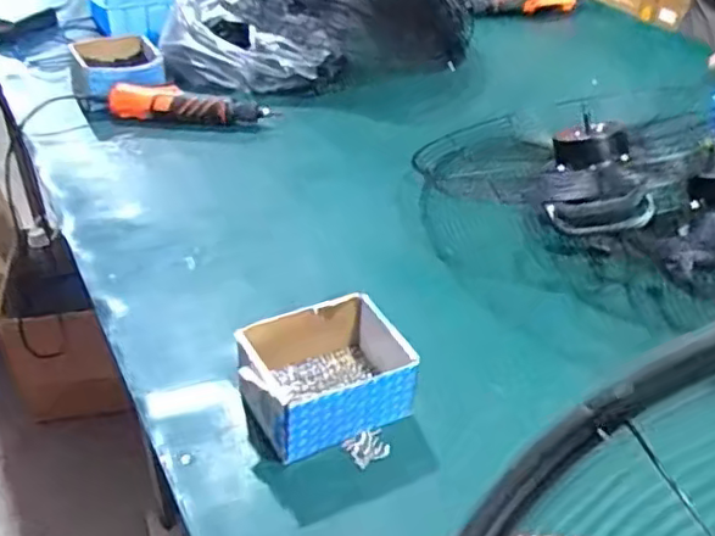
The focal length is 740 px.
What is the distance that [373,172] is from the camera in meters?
0.955

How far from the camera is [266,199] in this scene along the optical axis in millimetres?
952

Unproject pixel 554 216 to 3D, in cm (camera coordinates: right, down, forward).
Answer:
(21.8, -5.7, 82.5)

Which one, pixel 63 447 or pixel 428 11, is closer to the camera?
pixel 428 11

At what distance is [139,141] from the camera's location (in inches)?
42.40

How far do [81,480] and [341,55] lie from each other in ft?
4.057

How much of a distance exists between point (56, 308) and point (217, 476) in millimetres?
996

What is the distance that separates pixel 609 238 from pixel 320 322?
368 millimetres

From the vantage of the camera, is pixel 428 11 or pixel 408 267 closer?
pixel 408 267

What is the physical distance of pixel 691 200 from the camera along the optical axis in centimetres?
86.5

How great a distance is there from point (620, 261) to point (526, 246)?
105mm

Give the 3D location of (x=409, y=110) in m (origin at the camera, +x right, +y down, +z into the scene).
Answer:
(0.077, -0.233, 1.099)

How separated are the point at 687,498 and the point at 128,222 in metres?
0.722

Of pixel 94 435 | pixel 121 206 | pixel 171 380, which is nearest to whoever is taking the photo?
pixel 171 380

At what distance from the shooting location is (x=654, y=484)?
1.179 ft

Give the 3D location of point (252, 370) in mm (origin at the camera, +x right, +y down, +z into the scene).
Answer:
(-88, 86, 623)

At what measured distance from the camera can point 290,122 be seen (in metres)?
1.113

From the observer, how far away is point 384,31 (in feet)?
4.101

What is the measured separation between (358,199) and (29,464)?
4.289 ft

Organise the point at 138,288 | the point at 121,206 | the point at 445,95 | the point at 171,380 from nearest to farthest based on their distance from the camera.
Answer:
the point at 171,380, the point at 138,288, the point at 121,206, the point at 445,95

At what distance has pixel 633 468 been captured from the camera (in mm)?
363

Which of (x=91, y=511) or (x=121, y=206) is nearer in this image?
(x=121, y=206)

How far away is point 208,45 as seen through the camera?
47.49 inches
